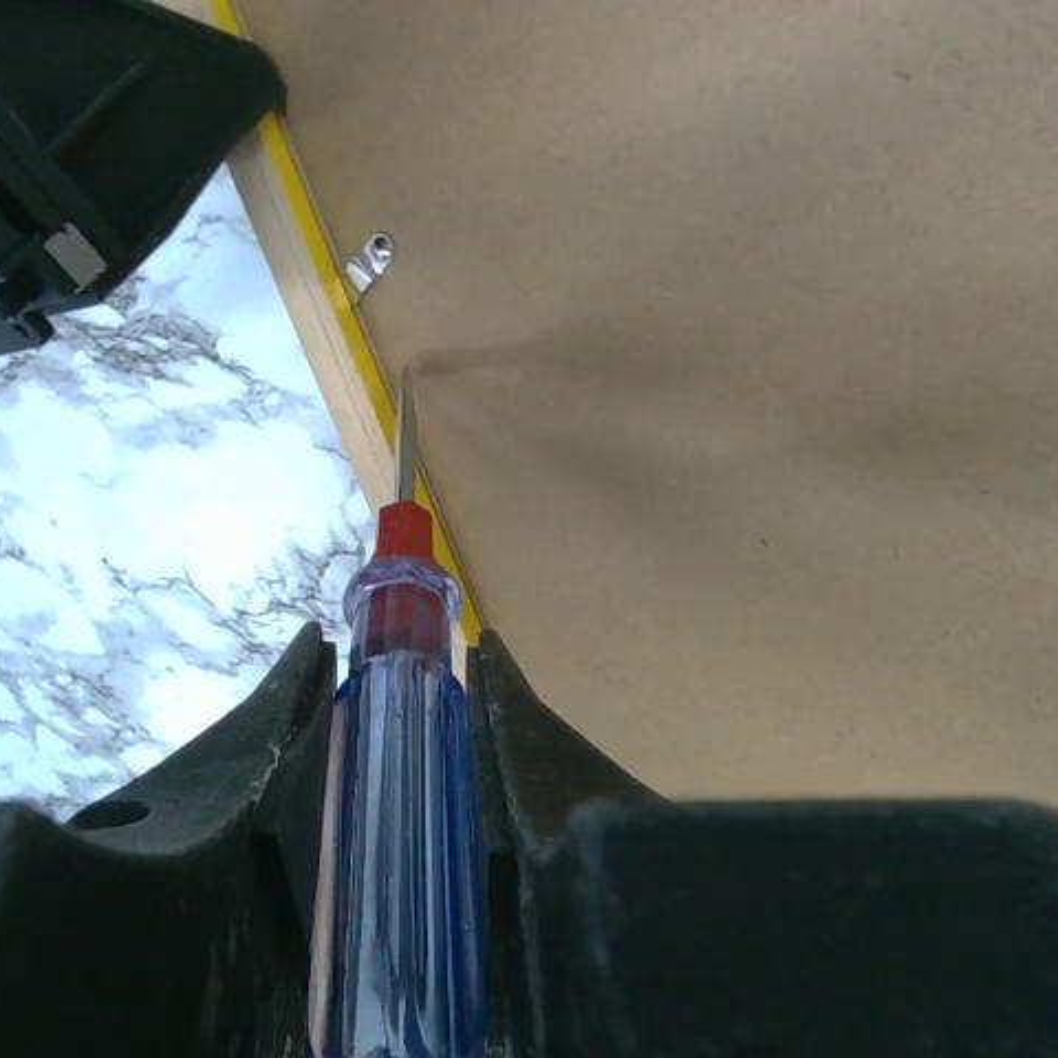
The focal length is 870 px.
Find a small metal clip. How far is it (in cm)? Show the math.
Position in the image: (371, 263)
Endpoints: (351, 283), (391, 239)
Apparent size = sqrt((391 - 351)^2 + (283 - 239)^2) = 59 px
Physical size: about 1.6 cm
Depth = focal length * physical size / apparent size = 870 * 1.6 / 59 = 23.6 cm
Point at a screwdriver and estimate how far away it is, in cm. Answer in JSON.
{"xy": [400, 891], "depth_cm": 9.7}
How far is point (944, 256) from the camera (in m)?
0.152
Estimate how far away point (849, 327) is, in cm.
16.5
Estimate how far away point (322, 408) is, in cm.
26.0
